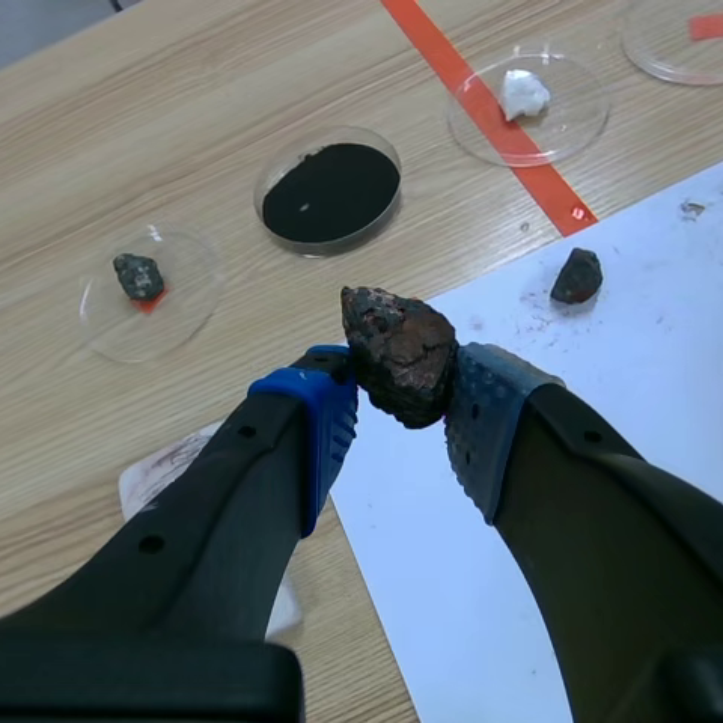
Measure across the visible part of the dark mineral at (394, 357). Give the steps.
Actual size ~ 2.3 cm
Edges: (353, 357), (455, 357)
Apparent size = 455 - 353 = 102 px
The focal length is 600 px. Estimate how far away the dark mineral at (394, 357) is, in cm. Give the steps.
Depth = focal length * actual size / apparent size = 600 * 2.3 / 102 = 13.5 cm
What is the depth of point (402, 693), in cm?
23.4
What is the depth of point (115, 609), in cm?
6.7
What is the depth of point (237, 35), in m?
0.443
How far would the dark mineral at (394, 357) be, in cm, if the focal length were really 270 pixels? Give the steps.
Depth = focal length * actual size / apparent size = 270 * 2.3 / 102 = 6.1 cm
